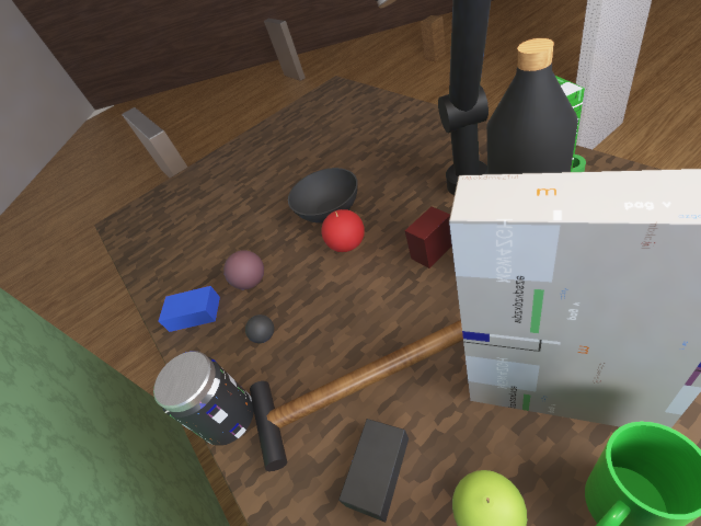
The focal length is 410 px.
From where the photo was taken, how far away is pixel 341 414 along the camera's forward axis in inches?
20.46

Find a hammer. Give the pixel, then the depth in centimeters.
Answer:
(336,391), 51.7 centimeters

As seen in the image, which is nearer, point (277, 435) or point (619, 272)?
point (619, 272)

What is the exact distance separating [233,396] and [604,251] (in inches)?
16.74

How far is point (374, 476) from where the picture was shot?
1.422ft

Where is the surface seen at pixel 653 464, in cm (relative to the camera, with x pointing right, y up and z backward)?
(27.1, -18.0, -36.8)

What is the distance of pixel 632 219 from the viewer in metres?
0.24

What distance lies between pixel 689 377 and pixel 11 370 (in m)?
1.00

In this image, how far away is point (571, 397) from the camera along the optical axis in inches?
16.27

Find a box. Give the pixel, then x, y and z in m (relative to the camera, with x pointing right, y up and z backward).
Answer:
[429, 237], at (0.116, 0.038, -0.600)

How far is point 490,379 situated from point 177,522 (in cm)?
84.9

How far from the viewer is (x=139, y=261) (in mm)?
853

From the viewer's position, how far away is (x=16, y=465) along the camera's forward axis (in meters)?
0.60

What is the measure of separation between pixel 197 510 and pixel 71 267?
1775mm

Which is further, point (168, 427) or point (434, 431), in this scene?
point (168, 427)

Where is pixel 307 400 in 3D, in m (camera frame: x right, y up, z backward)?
(-0.054, -0.173, -0.517)

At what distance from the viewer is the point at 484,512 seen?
36.2 cm

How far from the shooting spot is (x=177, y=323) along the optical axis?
26.80 inches

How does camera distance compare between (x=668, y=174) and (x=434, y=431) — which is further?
(x=434, y=431)

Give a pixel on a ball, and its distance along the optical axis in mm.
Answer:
(260,329), 599 mm
